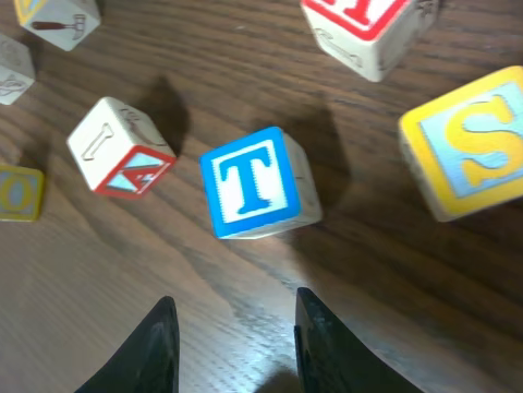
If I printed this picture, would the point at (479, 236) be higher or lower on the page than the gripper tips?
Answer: Higher.
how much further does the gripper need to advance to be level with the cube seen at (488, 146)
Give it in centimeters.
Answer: 1.1 cm.
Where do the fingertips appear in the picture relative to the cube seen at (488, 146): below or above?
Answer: Below.
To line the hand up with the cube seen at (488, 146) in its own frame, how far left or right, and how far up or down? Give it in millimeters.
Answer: 64 mm right, then 46 mm up.
